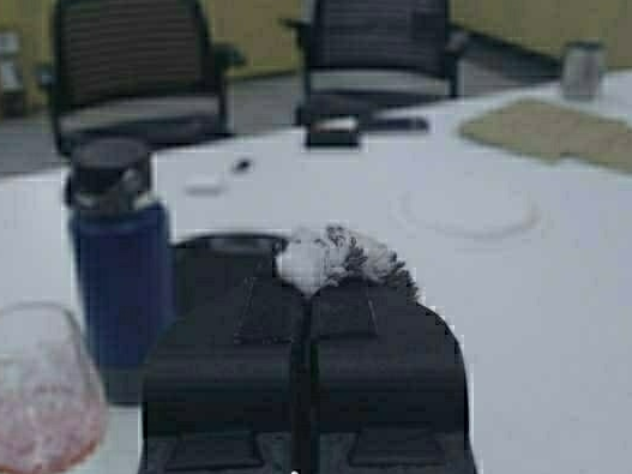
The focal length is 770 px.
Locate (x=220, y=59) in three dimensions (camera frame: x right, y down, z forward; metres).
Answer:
(-0.255, -0.472, 2.039)

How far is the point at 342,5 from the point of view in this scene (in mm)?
2231

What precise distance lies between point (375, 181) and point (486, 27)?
12.930 ft

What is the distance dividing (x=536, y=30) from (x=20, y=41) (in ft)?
9.166

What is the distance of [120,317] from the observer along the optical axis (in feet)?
2.161

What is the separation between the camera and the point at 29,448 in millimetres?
427

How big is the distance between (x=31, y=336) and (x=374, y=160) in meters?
0.788

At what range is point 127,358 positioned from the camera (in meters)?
0.676

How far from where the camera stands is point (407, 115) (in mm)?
1366

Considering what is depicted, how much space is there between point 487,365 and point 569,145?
0.598 meters

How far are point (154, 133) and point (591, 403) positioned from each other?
168.0 centimetres

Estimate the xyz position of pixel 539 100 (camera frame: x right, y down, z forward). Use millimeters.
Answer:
(416, -256, 1417)

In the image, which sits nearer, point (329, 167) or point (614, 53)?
point (329, 167)

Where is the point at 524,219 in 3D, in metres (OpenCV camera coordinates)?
(0.273, -0.023, 1.001)

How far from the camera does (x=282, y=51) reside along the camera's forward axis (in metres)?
4.379

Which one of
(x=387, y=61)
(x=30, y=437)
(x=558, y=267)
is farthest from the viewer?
(x=387, y=61)

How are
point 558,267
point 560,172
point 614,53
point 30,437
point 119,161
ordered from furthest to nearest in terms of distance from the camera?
point 614,53
point 560,172
point 558,267
point 119,161
point 30,437

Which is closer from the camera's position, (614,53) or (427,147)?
(427,147)

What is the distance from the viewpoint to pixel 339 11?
2236mm

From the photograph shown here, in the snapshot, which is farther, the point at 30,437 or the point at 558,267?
the point at 558,267

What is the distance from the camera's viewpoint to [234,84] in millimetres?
4297

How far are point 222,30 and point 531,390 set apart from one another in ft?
12.405

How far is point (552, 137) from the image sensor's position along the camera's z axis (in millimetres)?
1254
